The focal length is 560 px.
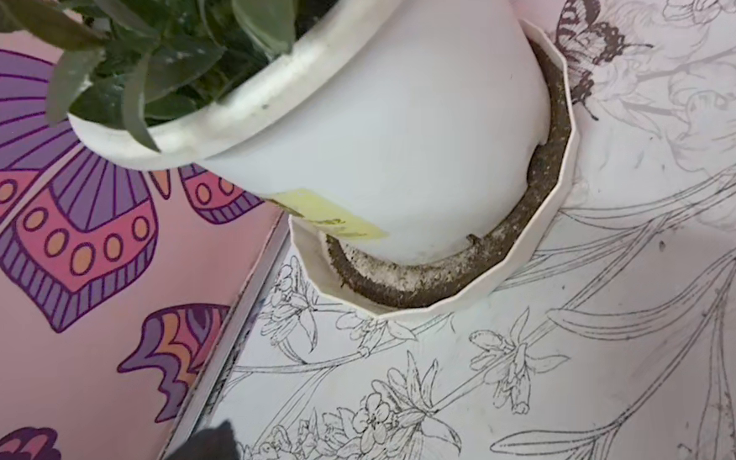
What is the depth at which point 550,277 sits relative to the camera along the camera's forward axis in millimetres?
244

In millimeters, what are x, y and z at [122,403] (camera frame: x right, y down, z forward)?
(-132, 89, 388)

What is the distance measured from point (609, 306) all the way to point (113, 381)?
287mm

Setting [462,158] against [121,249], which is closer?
[462,158]

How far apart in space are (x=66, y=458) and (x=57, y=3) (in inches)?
10.75

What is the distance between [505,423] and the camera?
0.235 m

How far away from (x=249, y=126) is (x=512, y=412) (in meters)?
0.149

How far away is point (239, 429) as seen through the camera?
0.322 meters

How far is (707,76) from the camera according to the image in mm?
228

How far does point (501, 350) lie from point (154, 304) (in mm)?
227

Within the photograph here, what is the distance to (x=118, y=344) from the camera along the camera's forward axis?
0.379 metres

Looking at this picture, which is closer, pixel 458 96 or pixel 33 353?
pixel 458 96

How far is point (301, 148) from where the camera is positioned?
0.191 m

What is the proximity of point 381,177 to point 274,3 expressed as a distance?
0.101m

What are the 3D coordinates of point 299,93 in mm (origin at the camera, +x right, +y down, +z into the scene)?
(-17, -35, 161)

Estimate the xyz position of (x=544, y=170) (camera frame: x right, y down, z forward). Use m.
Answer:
(0.083, -0.026, 0.258)

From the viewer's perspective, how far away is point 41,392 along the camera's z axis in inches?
14.09

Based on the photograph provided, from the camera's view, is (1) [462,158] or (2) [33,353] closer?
(1) [462,158]

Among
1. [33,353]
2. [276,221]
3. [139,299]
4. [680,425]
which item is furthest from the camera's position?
[276,221]

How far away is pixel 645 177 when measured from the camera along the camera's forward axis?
0.759 ft

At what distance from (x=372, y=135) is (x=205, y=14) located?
0.208 ft

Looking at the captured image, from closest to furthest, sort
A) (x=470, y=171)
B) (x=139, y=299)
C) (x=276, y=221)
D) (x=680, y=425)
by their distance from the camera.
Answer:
(x=680, y=425)
(x=470, y=171)
(x=139, y=299)
(x=276, y=221)

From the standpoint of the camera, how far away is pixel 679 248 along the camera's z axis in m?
0.212
